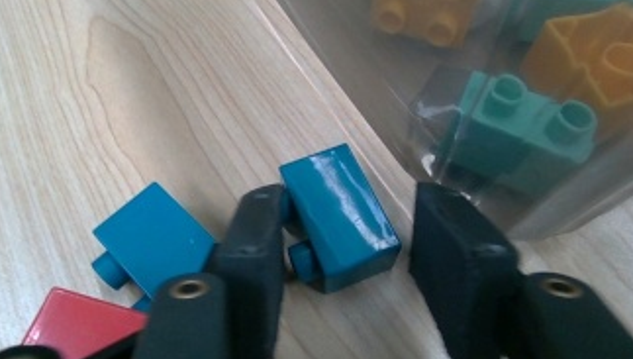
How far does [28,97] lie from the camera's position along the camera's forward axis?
142mm

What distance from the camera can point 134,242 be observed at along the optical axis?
99 mm

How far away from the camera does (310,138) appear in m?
0.131

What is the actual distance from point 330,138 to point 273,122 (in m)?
0.019

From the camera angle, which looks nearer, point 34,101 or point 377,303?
point 377,303

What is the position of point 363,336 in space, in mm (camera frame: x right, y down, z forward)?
(11, 38, 102)

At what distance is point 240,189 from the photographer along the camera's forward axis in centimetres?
12.2

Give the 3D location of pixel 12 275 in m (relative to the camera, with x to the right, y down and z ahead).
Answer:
(-0.080, 0.025, 0.111)

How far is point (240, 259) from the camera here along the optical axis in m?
0.069

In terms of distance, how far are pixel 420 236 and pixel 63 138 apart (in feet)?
0.372

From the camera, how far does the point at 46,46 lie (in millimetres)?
154

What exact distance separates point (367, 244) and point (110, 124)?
3.59 inches

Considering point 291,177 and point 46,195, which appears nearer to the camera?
point 291,177

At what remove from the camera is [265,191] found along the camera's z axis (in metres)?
0.092

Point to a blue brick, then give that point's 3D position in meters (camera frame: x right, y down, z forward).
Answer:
[338, 216], at (0.005, 0.009, 0.097)

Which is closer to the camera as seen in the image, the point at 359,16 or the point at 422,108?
the point at 422,108

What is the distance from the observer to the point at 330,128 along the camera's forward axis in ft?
0.435

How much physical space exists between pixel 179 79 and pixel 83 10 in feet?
0.184
